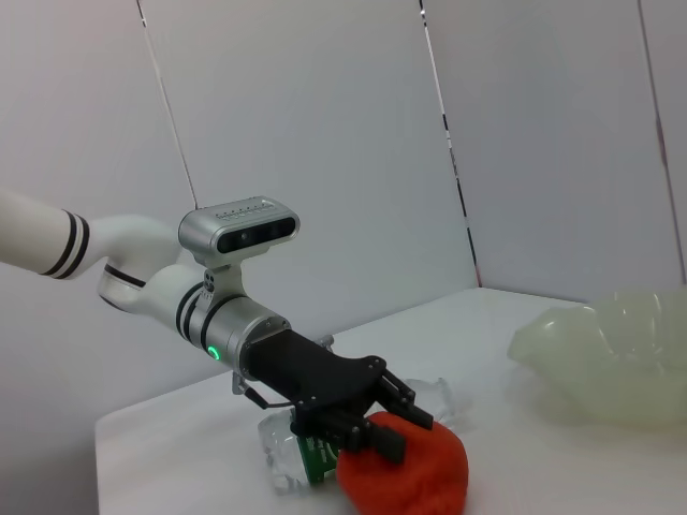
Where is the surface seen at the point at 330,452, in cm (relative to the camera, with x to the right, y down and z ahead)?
(-1.6, 15.3, 51.5)

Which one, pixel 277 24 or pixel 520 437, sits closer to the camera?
pixel 520 437

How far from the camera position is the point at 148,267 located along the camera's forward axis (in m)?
0.610

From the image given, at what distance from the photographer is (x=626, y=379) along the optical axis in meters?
0.467

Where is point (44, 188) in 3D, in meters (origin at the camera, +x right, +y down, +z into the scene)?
(-0.380, -0.088, 0.815)

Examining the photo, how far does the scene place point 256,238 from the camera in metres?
0.519

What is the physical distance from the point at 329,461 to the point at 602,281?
0.436 metres

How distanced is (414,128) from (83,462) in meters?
0.658

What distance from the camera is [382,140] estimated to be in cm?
97.7

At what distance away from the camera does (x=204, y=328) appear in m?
0.537

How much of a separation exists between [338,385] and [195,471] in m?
0.230

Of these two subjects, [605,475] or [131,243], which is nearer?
[605,475]

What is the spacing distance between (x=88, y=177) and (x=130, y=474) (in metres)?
0.389

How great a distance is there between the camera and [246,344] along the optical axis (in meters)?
0.507

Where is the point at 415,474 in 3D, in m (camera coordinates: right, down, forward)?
(0.042, 0.140, 0.422)

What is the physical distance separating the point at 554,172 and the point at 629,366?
299 millimetres

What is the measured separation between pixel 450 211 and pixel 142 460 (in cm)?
58.8

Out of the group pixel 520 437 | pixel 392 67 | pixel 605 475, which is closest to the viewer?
pixel 605 475

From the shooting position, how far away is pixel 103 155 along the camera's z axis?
0.838m

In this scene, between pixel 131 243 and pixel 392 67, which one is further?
pixel 392 67

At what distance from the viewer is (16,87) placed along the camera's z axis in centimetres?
79.7

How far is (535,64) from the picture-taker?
79.0 centimetres

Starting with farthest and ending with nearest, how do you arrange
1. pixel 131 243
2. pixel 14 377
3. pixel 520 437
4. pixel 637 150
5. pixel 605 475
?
1. pixel 14 377
2. pixel 637 150
3. pixel 131 243
4. pixel 520 437
5. pixel 605 475
